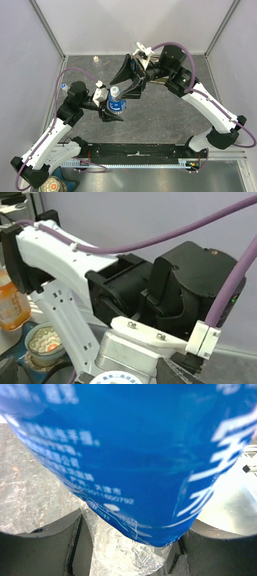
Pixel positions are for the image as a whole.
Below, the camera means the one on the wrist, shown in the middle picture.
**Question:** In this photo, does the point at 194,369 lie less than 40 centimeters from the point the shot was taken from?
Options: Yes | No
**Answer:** Yes

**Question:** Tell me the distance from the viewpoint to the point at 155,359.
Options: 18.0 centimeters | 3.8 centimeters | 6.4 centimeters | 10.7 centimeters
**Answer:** 18.0 centimeters

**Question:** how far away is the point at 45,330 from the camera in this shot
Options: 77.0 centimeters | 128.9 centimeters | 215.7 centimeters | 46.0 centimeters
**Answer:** 77.0 centimeters

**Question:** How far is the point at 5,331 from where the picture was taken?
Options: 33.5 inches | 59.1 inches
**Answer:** 33.5 inches

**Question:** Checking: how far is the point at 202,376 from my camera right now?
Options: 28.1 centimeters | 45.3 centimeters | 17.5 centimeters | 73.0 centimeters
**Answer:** 73.0 centimeters

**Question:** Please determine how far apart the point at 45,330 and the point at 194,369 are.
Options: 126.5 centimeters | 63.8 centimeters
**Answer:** 63.8 centimeters

